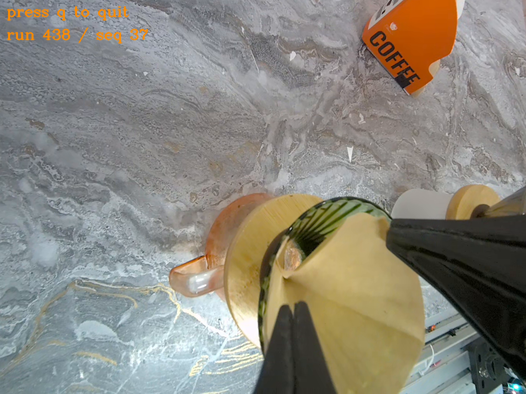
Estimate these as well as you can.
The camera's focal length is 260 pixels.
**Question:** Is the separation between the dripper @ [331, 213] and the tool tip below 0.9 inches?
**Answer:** no

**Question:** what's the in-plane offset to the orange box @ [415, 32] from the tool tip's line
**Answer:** right: 6.1 inches; up: 3.4 inches

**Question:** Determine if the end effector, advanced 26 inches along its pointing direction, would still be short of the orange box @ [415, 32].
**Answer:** no

